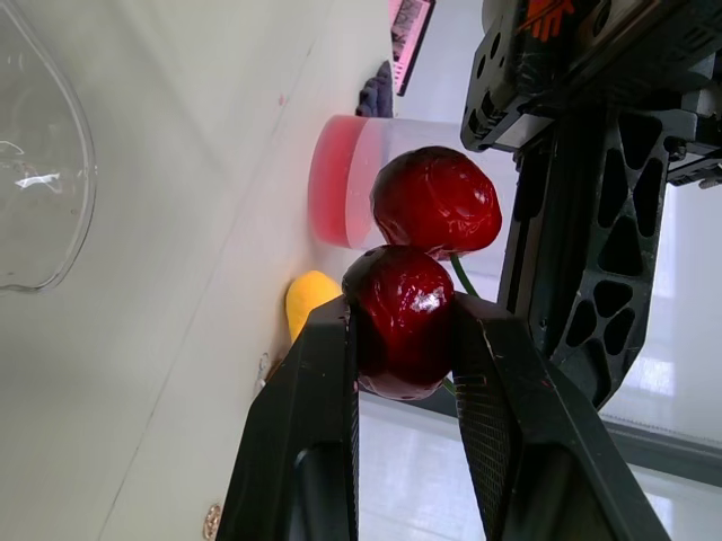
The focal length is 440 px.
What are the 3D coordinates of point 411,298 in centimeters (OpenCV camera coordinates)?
(1.0, 0.6, 9.1)

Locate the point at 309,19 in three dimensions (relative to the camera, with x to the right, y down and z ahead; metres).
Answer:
(-0.050, -0.234, 0.411)

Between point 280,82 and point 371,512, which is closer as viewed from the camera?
point 280,82

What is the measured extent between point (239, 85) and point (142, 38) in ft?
0.314

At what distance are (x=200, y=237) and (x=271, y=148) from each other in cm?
12.0

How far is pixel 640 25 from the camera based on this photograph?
69 millimetres

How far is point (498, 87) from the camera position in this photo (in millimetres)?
97

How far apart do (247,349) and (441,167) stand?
1.146ft

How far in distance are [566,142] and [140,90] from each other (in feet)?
0.733

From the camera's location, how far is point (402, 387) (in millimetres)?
93

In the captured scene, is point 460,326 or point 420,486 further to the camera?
point 420,486

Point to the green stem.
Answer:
(459,274)

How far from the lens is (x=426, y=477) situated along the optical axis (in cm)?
72.4

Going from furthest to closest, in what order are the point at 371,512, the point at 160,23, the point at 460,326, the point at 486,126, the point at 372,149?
the point at 371,512, the point at 372,149, the point at 160,23, the point at 486,126, the point at 460,326

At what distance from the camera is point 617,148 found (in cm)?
9.5

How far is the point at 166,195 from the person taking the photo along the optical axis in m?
0.266

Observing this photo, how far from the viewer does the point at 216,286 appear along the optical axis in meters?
0.337

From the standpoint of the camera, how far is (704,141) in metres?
0.099
